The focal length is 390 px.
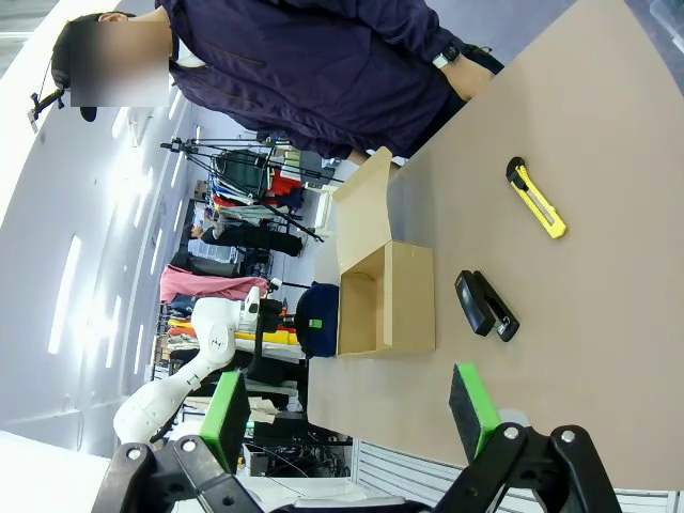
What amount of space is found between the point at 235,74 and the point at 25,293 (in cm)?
278.3

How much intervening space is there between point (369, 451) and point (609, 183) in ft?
3.167

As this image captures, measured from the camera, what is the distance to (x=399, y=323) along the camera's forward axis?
60.3cm

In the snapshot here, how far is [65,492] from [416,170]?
6.714 ft

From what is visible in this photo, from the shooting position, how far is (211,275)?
236.2 centimetres

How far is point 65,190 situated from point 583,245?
12.247 ft

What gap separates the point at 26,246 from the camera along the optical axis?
7.327 ft

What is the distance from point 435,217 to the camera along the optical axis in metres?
0.697

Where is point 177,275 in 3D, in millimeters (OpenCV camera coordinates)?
(-1017, 64, 2251)

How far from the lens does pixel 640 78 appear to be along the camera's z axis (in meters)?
0.313

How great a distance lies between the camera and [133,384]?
19.183 feet

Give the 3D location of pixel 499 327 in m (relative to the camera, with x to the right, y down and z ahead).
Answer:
(0.208, 0.083, 0.483)

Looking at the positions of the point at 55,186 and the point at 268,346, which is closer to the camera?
the point at 268,346

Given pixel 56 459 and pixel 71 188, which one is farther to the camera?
pixel 71 188

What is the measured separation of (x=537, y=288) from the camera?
0.450m

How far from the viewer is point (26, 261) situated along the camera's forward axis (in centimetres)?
224.6

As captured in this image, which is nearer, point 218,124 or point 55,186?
point 55,186
